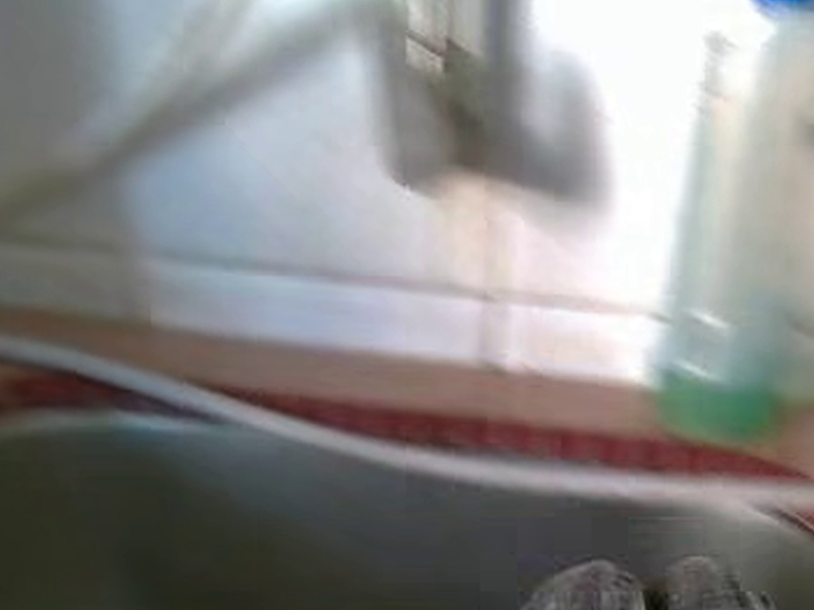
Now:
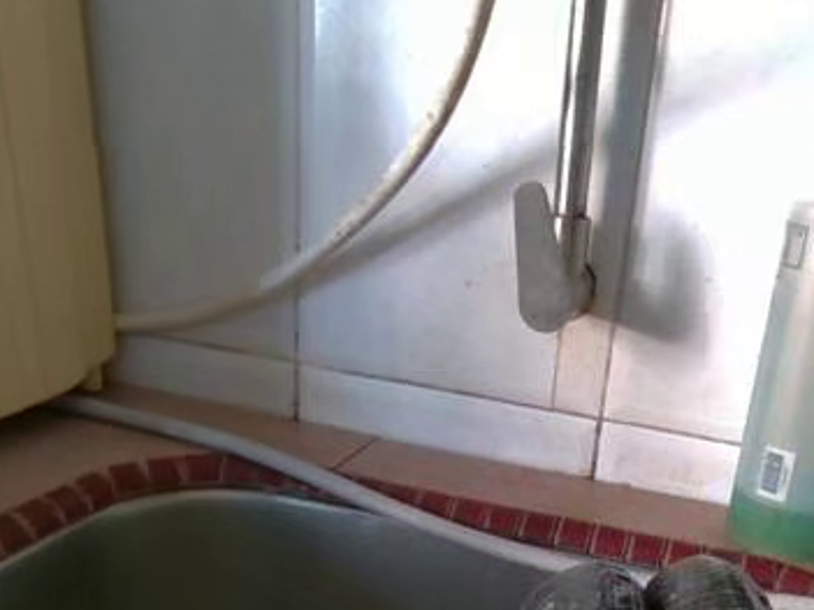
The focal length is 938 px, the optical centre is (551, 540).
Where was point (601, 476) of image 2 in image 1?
[503, 364]
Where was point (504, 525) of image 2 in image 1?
[399, 430]
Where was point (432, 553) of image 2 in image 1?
[314, 468]
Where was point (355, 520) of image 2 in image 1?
[221, 438]
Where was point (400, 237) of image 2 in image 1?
[239, 90]
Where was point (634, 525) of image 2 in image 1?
[548, 418]
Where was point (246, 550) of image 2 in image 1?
[90, 484]
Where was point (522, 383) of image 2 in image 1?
[403, 262]
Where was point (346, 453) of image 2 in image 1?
[200, 359]
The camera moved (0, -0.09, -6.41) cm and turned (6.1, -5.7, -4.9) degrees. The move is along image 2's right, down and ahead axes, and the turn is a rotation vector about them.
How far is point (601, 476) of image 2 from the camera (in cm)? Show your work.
Match in image 1: (503, 364)
Lens distortion: small
Without the rotation = (503, 364) rotated by (-6.1, 5.7, 4.9) degrees = (607, 466)
Parallax in y = 466 − 476 = -10 px
Pixels from centre = 466 − 540 = -74 px
Depth = (focal length × move down − pixels from centre × move ahead) ÷ parallax = (938 × (-0.09) − (-74) × (-6.41)) ÷ (-10) = (-84.42 − 474.34) ÷ (-10) = -558.76 ÷ (-10) = 55.9 cm
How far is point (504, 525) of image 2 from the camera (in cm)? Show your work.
Match in image 1: (399, 430)
Lens distortion: small
Without the rotation = (399, 430) rotated by (-6.1, 5.7, 4.9) degrees = (500, 523)
Parallax in x = 500 − 504 = -4 px, too small to triangulate
Estimated depth ≈ 50.1 cm
